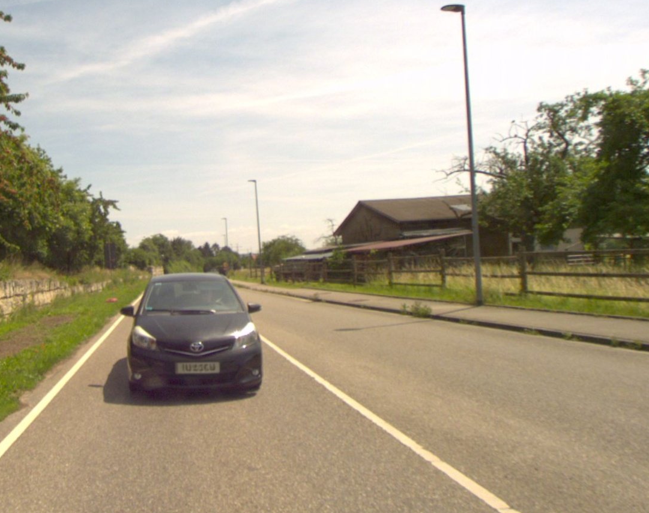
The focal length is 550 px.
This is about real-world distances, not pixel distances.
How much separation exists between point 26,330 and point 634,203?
20173 millimetres

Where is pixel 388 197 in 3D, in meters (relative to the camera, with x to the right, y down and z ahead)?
(4.77, -5.15, 52.16)

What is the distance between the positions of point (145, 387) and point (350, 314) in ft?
39.3

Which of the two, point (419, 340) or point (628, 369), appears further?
point (419, 340)

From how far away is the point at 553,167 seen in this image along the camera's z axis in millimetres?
29996

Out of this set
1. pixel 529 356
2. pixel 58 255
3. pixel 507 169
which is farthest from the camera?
pixel 507 169

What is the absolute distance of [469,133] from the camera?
642 inches

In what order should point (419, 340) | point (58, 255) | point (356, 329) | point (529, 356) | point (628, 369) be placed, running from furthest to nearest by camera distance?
point (58, 255), point (356, 329), point (419, 340), point (529, 356), point (628, 369)

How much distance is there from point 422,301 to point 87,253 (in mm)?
21008

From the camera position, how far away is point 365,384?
7870mm

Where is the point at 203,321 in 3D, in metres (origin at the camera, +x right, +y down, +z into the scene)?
(-1.68, 0.87, 7.22)

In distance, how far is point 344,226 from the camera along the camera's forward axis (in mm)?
58037

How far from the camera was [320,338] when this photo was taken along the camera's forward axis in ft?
40.2

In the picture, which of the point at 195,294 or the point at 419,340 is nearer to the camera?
the point at 195,294

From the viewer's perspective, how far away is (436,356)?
33.1 feet

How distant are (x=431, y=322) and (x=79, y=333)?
9.03 meters

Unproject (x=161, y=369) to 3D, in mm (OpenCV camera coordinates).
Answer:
(-2000, 1380, 6332)

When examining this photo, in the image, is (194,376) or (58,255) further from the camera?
(58,255)

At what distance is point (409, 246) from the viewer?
37223mm

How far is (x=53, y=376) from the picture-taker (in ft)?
26.0

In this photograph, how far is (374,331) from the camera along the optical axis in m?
13.3

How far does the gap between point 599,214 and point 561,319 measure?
11.1m

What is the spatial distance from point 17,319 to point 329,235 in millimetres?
59581
